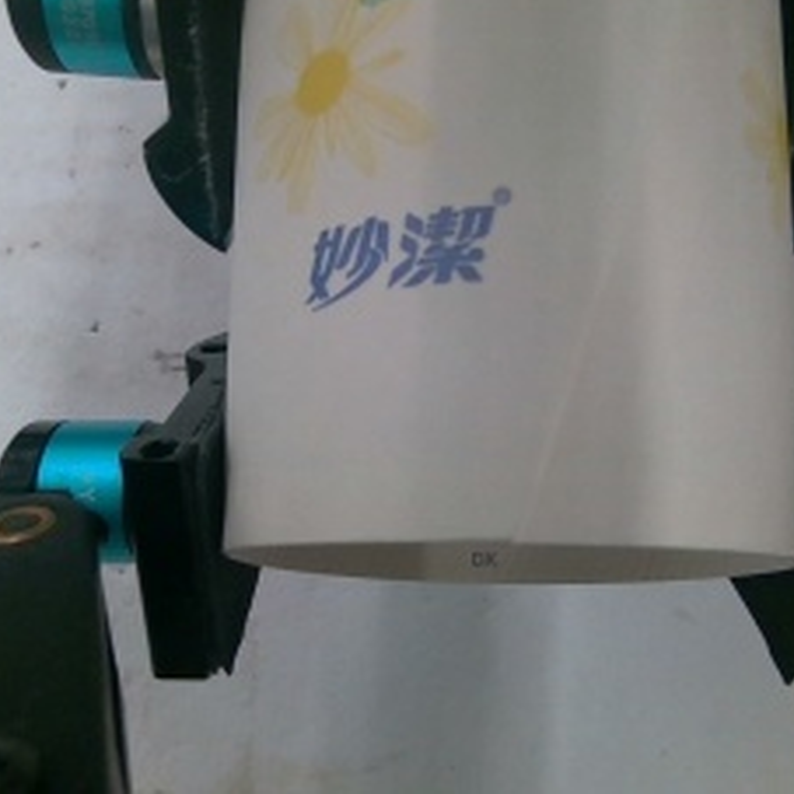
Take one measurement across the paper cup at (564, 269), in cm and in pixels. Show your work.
Physical size ~ 4.4 cm
Edge pixels: (232, 269), (788, 269)
Size in the image = 788 - 232 = 556 px
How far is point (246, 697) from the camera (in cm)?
16.2
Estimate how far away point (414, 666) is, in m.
0.164
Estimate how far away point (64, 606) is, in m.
0.059
